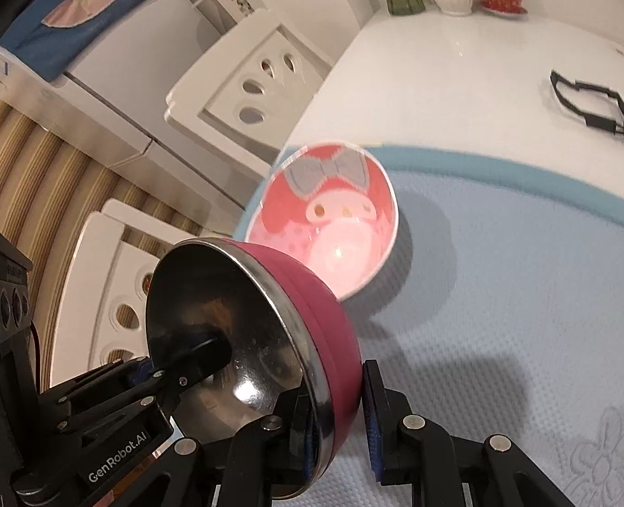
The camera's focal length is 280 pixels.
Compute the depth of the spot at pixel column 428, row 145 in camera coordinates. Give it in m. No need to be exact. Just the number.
0.29
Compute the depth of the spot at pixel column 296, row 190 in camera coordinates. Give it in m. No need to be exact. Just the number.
0.27
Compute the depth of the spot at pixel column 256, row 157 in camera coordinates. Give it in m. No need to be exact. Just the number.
0.45
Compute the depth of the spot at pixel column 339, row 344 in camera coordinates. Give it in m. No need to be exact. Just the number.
0.10
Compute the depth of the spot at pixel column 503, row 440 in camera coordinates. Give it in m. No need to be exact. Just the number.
0.05
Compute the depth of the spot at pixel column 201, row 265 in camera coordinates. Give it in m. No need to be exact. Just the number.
0.13
